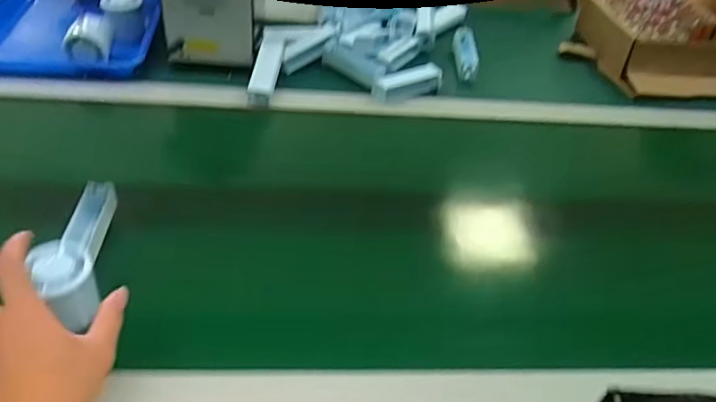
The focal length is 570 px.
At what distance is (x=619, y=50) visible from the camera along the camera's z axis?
37.34 inches

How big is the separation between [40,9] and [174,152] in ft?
1.060

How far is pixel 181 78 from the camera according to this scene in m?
0.831

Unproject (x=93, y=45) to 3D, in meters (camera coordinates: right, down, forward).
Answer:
(-0.358, -0.211, 0.778)

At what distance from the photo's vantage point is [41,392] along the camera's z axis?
0.361m

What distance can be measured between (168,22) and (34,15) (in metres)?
0.289

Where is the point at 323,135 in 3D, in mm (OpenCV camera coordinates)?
(-54, -103, 907)

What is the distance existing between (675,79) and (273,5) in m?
0.672

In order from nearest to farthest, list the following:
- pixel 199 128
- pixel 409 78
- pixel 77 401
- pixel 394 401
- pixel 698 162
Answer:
pixel 77 401, pixel 394 401, pixel 409 78, pixel 199 128, pixel 698 162

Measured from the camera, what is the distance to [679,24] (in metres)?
0.944

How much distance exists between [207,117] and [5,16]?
340mm

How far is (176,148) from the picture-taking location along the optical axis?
2.988 feet

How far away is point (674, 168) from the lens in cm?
153.9

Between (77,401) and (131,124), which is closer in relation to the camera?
(77,401)

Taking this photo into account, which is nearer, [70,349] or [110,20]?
[70,349]

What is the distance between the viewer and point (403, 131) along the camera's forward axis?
85.6 centimetres

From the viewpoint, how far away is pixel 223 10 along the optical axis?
31.09 inches

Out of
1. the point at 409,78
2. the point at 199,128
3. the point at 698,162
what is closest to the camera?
the point at 409,78

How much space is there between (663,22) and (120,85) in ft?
2.824

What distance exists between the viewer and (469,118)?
78.8 cm

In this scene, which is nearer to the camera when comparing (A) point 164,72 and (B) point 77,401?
(B) point 77,401

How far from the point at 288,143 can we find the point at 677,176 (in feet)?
3.834

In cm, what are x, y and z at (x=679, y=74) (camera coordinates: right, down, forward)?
(52.2, -20.6, 93.1)
